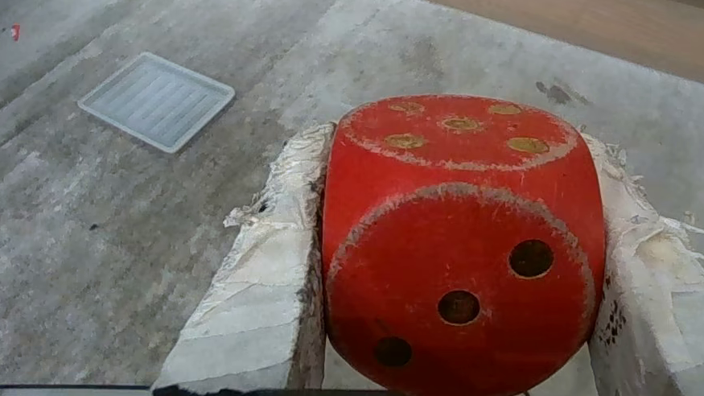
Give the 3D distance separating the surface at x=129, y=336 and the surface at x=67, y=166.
15.2 inches
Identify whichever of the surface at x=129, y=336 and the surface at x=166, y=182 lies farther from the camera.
The surface at x=166, y=182
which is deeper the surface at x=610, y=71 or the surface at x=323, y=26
The surface at x=323, y=26
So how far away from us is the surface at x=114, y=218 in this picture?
36.2 inches
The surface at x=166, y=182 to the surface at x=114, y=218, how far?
3.9 inches
